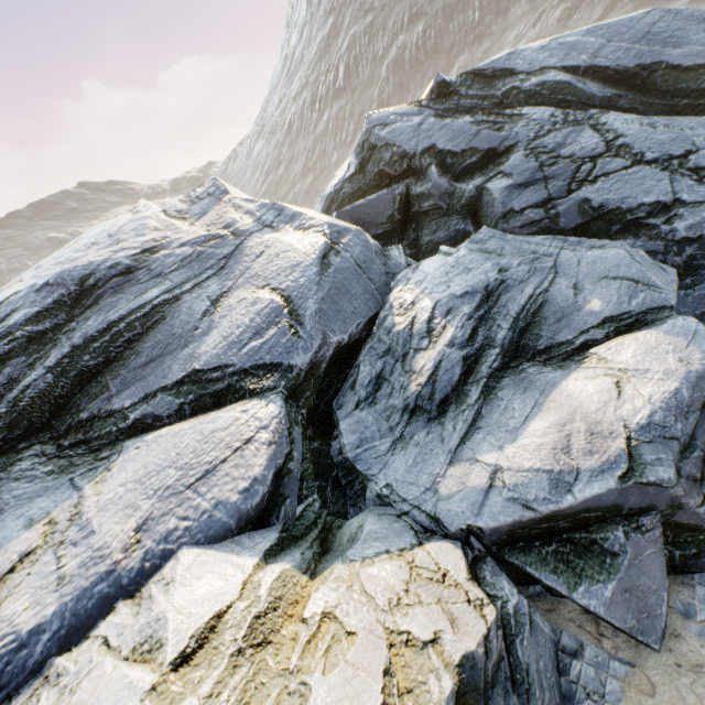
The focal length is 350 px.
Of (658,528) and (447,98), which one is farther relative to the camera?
(447,98)

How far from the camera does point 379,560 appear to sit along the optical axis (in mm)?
4258

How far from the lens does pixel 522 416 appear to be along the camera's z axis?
5.26 meters

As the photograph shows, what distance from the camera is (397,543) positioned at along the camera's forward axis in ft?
15.0

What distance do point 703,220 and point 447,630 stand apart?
969 cm

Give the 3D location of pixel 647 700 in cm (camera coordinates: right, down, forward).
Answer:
(322, 379, 385)

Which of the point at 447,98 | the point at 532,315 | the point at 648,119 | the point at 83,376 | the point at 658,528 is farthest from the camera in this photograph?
the point at 447,98

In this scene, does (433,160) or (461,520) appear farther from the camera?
(433,160)

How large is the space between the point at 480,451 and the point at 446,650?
8.58ft

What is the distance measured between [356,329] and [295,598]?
4855mm

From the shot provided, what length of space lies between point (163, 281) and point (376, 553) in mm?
7978

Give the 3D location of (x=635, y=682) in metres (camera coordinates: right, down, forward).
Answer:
(3.19, 3.73, 3.98)

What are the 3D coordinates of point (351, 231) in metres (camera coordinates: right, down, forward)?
(-0.01, -3.11, 9.09)

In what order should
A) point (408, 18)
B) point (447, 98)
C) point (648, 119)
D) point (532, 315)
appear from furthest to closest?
point (408, 18) > point (447, 98) > point (648, 119) > point (532, 315)

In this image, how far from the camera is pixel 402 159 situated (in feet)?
39.8

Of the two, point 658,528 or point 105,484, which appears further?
point 105,484

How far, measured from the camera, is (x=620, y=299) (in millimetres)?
5875

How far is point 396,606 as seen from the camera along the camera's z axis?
11.8 feet

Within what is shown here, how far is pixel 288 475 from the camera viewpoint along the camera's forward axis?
504 centimetres

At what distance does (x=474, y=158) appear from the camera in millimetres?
10828

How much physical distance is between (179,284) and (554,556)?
910cm

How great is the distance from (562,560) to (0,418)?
10.2 m

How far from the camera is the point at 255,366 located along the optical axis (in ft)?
20.7
